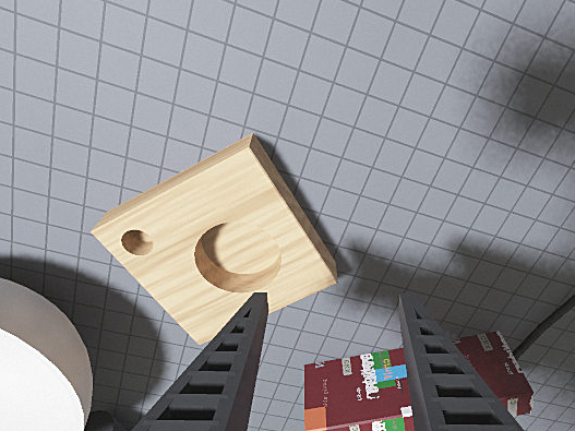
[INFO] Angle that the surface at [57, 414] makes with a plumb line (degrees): 28 degrees
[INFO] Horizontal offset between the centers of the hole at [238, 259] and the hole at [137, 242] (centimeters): 4 cm
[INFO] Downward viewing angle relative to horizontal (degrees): 61 degrees
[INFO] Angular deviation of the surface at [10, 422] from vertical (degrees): 28 degrees
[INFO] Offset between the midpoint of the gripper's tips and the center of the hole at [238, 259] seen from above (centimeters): 4 cm
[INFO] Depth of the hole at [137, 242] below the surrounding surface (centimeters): 1 cm
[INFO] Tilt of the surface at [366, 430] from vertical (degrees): 90 degrees
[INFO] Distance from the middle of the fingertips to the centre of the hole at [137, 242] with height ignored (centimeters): 7 cm
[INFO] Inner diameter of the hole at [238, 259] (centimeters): 3 cm
